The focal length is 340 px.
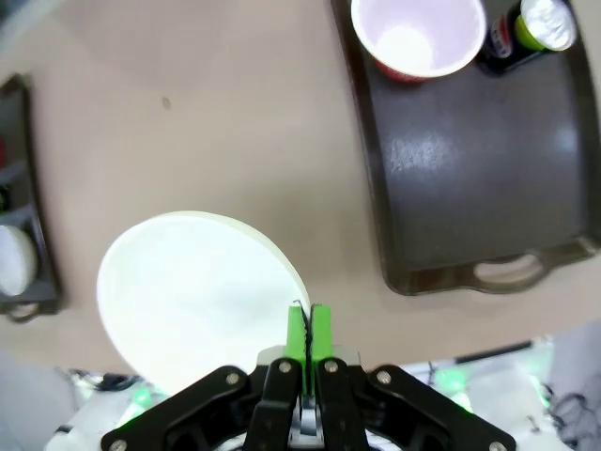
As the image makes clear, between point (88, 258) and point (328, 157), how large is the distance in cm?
35.1

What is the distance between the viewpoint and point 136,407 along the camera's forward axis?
2.044 feet

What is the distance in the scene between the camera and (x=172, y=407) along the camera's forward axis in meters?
0.092

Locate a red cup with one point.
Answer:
(418, 38)

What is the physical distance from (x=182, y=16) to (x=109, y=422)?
738mm

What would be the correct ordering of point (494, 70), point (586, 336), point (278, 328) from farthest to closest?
point (586, 336)
point (494, 70)
point (278, 328)

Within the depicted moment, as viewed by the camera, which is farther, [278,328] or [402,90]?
[402,90]

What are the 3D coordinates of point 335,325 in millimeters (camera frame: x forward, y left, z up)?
(381, -35, -106)

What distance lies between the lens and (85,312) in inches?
17.07

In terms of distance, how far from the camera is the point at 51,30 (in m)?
0.344

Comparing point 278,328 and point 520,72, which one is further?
point 520,72

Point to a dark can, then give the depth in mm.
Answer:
[531, 28], 179 mm

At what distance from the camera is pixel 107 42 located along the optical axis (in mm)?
339

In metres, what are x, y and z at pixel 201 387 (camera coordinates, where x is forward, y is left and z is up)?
(0.101, 0.034, -0.051)

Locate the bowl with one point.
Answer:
(197, 291)

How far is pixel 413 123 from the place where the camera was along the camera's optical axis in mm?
318

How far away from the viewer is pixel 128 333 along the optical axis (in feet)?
0.625

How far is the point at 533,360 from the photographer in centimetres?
50.5

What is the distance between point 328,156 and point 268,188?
71 millimetres

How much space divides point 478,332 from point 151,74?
0.493 meters
